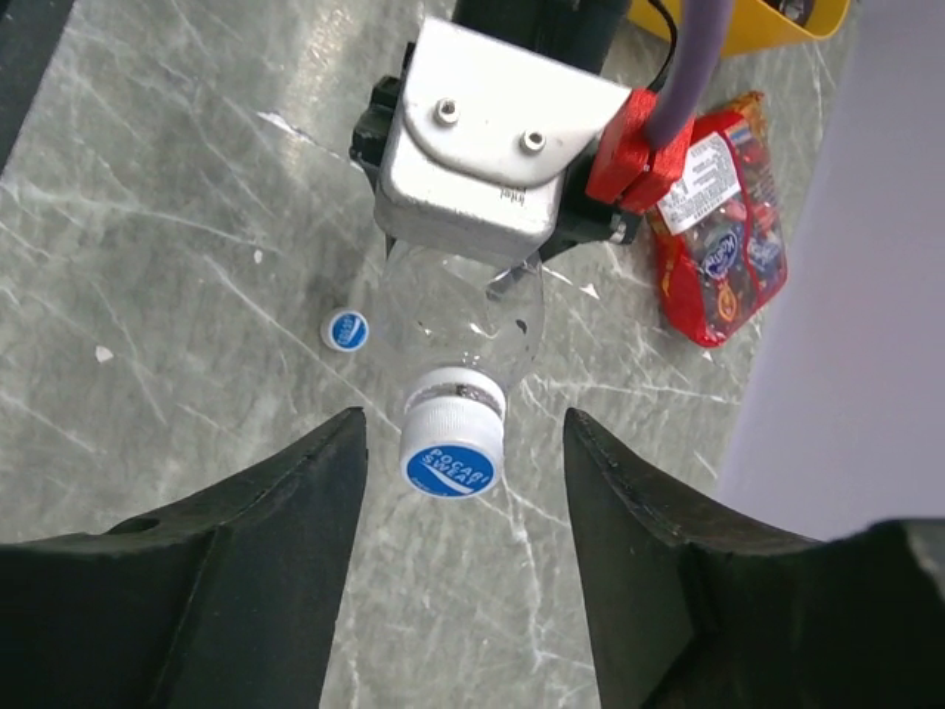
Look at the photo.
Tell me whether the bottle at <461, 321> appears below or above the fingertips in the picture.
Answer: The bottle at <461, 321> appears above the fingertips in the picture.
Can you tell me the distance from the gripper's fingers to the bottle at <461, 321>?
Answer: Distance from the claw tips to the bottle at <461, 321> is estimated at 4.0cm.
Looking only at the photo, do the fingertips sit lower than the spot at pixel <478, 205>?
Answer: Yes.
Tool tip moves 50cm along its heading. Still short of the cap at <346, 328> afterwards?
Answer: No.
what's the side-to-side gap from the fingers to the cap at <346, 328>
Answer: In the left-right direction, the cap at <346, 328> is displaced from the claw by 9.1cm to the left.
